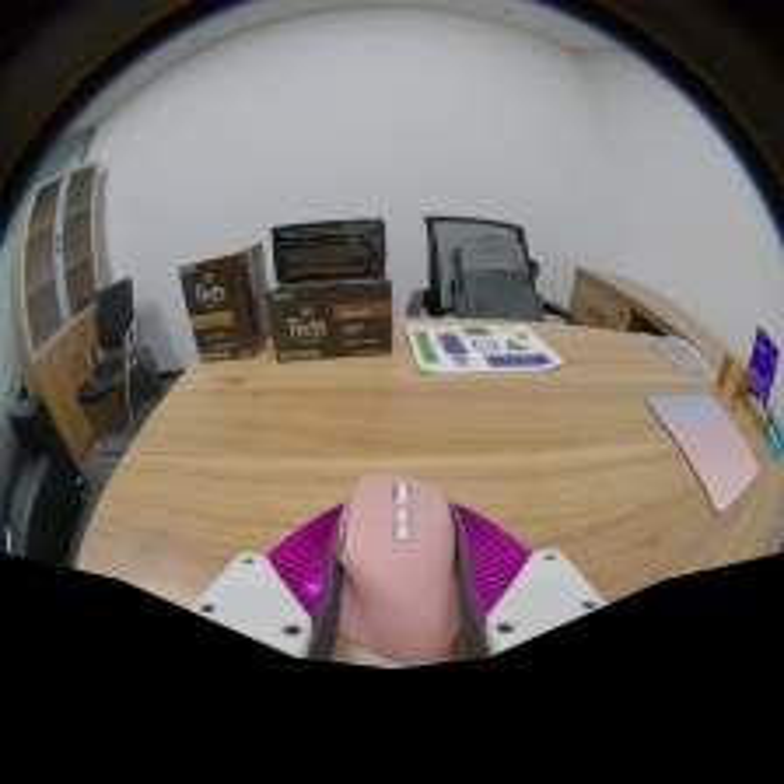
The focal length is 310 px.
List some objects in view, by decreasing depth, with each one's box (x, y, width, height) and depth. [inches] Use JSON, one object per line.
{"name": "wooden cabinet", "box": [570, 266, 158, 102], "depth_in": 40.2}
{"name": "black mesh office chair", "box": [406, 217, 172, 109], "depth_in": 38.4}
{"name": "white sticker sheet", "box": [406, 322, 158, 52], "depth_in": 15.8}
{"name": "brown coffee box", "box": [270, 280, 122, 80], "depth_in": 13.7}
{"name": "brown coffee box", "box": [178, 245, 92, 115], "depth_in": 13.0}

